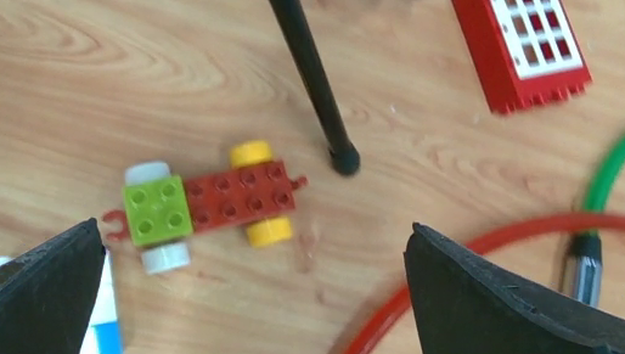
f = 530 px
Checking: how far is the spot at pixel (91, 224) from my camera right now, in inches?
5.5 inches.
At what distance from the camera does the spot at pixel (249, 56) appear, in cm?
35.2 centimetres.
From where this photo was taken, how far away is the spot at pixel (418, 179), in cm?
36.9 centimetres.
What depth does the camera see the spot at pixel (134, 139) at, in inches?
12.6 inches.
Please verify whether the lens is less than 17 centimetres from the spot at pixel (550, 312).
Yes.
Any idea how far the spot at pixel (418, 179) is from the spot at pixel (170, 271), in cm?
17.7 centimetres.
